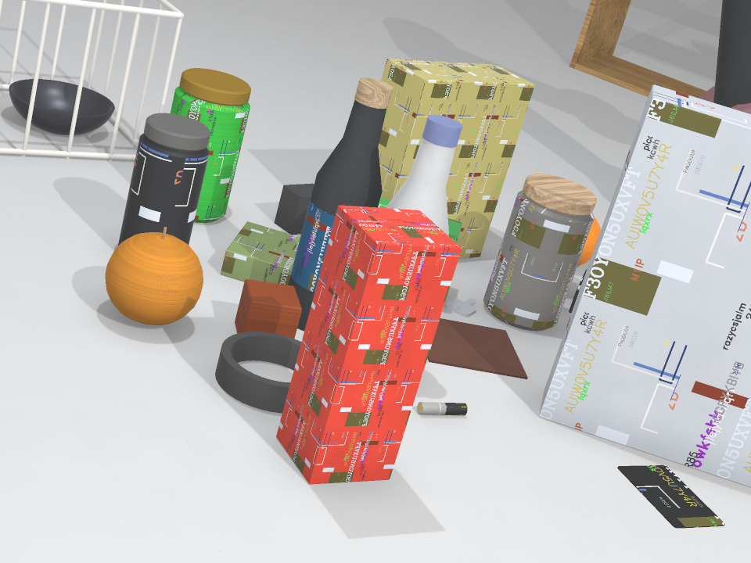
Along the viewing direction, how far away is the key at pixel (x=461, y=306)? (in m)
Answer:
Estimated at 1.33 m.
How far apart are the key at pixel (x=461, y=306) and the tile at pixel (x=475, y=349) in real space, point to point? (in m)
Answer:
Roughly 0.09 m in a straight line.
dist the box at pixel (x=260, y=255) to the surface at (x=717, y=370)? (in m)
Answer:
Roughly 0.44 m.
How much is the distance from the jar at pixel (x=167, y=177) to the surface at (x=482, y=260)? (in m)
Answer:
About 0.43 m apart.
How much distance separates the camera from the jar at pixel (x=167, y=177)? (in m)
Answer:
The depth is 1.19 m.
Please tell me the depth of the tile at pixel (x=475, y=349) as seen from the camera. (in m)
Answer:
About 1.25 m.
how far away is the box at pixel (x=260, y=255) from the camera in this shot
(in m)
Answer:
Looks like 1.26 m.
